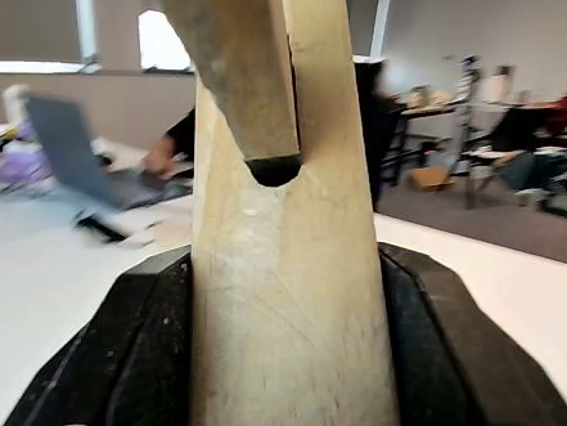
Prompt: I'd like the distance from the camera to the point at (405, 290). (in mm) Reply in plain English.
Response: The camera sees the point at (405, 290) at a depth of 72 mm.

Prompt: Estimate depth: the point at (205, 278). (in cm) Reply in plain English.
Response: The distance between the lens and the point at (205, 278) is 8.1 cm.

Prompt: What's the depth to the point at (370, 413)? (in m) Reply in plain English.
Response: The point at (370, 413) lies at roughly 0.069 m from the camera.

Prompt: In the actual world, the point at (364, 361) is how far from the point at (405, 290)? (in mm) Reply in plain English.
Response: The point at (364, 361) and the point at (405, 290) are 15 mm apart.

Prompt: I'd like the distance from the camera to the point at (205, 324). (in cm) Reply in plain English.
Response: The point at (205, 324) is at a depth of 7.8 cm.

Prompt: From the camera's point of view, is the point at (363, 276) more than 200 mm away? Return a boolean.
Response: False

